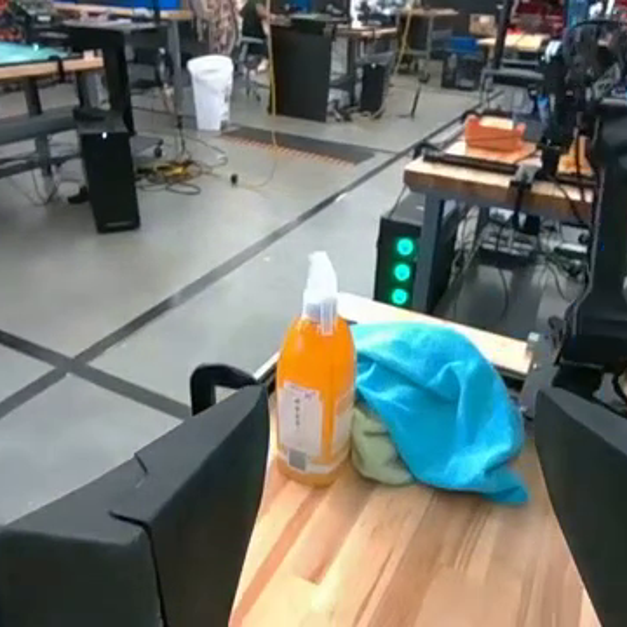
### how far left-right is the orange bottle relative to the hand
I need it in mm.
left by 51

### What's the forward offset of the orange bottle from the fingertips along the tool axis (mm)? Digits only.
400

